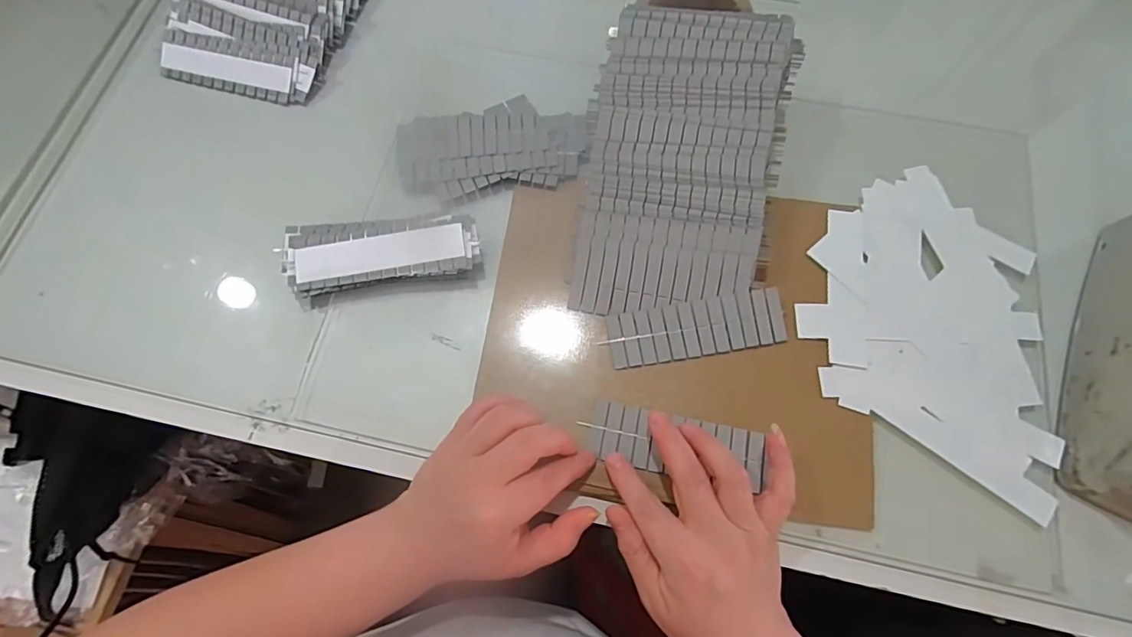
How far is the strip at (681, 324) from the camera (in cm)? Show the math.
Edges: (597, 344), (782, 312)
Physical span ≈ 13.4 cm
Span in the image = √((782 - 597)² + (344 - 312)²) = 188 px
Focal length ≈ 520 px
Depth = focal length × physical span / span in the image = 520 × 13.4 / 188 = 37.1 cm
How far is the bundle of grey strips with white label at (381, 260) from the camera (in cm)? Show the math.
Edges: (282, 268), (480, 254)
Physical span ≈ 14.9 cm
Span in the image = √((480 - 282)² + (268 - 254)²) = 198 px
Depth = focal length × physical span / span in the image = 520 × 14.9 / 198 = 39.1 cm
